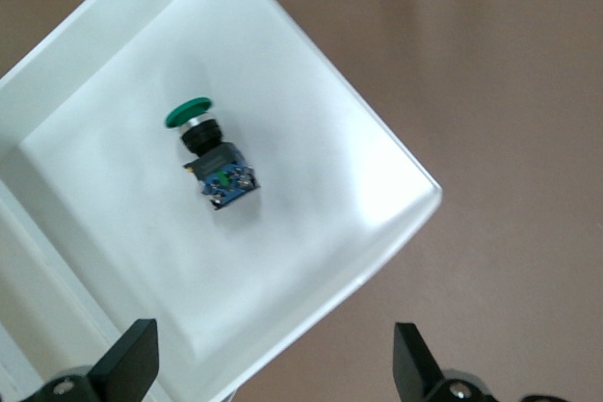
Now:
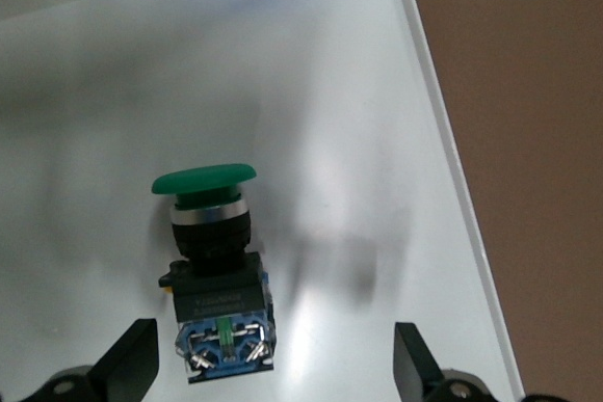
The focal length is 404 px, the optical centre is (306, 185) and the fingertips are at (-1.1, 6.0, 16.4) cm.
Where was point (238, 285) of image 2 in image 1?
[218, 151]
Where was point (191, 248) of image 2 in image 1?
[192, 143]
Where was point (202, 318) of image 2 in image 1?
[208, 175]
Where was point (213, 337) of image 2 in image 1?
[218, 184]
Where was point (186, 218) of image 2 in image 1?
[183, 130]
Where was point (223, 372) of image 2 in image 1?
[228, 199]
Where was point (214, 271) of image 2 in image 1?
[207, 151]
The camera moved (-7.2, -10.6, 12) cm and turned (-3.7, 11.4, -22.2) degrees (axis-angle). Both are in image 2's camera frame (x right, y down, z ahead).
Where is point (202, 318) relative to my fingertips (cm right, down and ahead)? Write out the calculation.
In image 1: (208, 175)
Lens distortion: small
Without the rotation = (208, 175) rotated by (3.7, -11.4, 22.2) degrees = (136, 92)
Disparity in y = 92 − 318 = -226 px
Pixels from centre = 92 − 185 = -93 px
Depth = (focal length × move down − pixels from centre × move ahead) ÷ disparity = (404 × (-10.6) − (-93) × 12) ÷ (-226) = (-4282.4 − (-1116)) ÷ (-226) = -3166.4 ÷ (-226) = 14.0 cm
Right of the camera = (x − centre x) × depth ÷ focal length = (202 − 306) × 14.0 ÷ 404 = -3.6 cm
Down from the camera = (y − centre y) × depth ÷ focal length = (318 − 185) × 14.0 ÷ 404 = 4.6 cm
From the fingertips = (right, down, depth) − fingertips = (-3.6, 4.6, 14.0) − (-1.1, 6.0, 16.4) = (-2.5, -1.4, -2.4) cm
Would the fingertips close on that exact spot? maybe
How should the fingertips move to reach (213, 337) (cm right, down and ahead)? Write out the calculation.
In image 1: (218, 184)
Lens distortion: small
Without the rotation = (218, 184) rotated by (3.7, -11.4, 22.2) degrees = (143, 106)
Disparity in y = 106 − 337 = -231 px
Pixels from centre = 106 − 185 = -79 px
Depth = (focal length × move down − pixels from centre × move ahead) ÷ disparity = (404 × (-10.6) − (-79) × 12) ÷ (-231) = (-4282.4 − (-948)) ÷ (-231) = -3334.4 ÷ (-231) = 14.4 cm
Right of the camera = (x − centre x) × depth ÷ focal length = (213 − 306) × 14.4 ÷ 404 = -3.3 cm
Down from the camera = (y − centre y) × depth ÷ focal length = (337 − 185) × 14.4 ÷ 404 = 5.4 cm
From the fingertips = (right, down, depth) − fingertips = (-3.3, 5.4, 14.4) − (-1.1, 6.0, 16.4) = (-2.2, -0.6, -2.0) cm
Would the fingertips close on that exact spot? maybe
